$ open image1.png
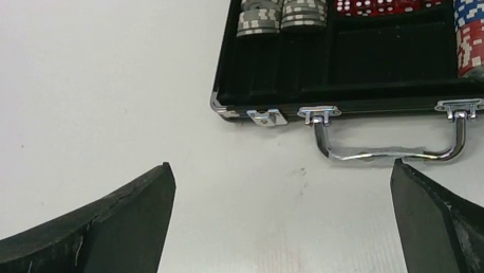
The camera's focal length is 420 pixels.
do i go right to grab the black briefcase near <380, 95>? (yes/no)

Yes.

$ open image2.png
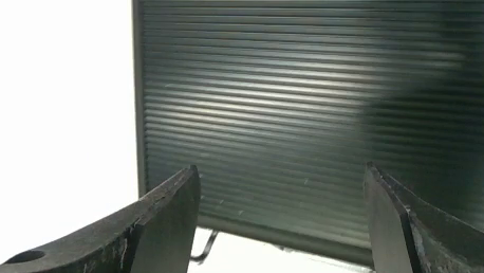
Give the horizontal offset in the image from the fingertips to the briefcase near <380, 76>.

5.3 cm right.

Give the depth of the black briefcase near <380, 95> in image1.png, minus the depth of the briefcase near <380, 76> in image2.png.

7.2 cm.

